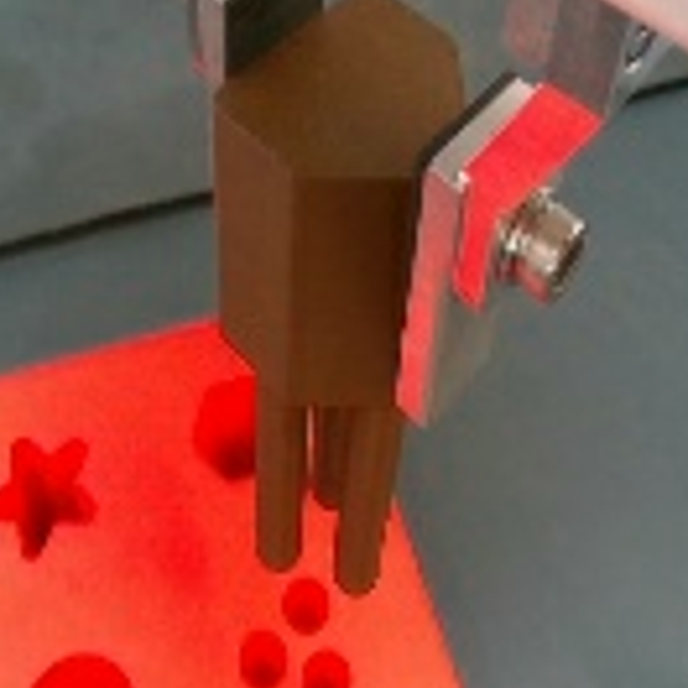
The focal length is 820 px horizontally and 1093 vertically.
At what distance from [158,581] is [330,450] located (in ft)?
0.315

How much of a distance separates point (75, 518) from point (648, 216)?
1.024 ft

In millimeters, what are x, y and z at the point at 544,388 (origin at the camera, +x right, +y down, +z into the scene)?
(90, 16, 377)

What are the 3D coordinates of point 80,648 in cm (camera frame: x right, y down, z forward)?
(-8.2, 7.1, 24.3)

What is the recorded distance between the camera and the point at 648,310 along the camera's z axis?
40.7 centimetres

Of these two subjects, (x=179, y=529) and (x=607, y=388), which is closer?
(x=179, y=529)

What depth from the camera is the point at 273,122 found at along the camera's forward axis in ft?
0.436

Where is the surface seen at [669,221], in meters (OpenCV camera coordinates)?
(0.169, -0.047, 0.441)

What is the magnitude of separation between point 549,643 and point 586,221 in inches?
7.38

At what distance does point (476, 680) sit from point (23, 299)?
241 mm

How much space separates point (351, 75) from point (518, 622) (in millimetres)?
221

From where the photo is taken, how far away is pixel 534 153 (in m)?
0.113

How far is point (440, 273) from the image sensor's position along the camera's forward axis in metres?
0.121

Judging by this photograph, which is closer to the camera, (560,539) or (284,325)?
(284,325)

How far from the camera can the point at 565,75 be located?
0.110 metres

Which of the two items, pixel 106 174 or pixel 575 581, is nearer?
pixel 575 581

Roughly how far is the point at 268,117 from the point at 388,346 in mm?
37

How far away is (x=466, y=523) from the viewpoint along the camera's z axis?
1.107 feet

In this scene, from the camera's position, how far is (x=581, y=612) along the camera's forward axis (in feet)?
1.054

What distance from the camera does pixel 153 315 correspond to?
380 millimetres

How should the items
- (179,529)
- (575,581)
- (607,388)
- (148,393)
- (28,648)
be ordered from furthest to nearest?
(607,388) → (575,581) → (148,393) → (179,529) → (28,648)

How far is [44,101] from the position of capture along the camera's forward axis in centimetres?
38.5

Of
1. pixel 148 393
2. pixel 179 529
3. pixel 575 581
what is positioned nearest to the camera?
pixel 179 529
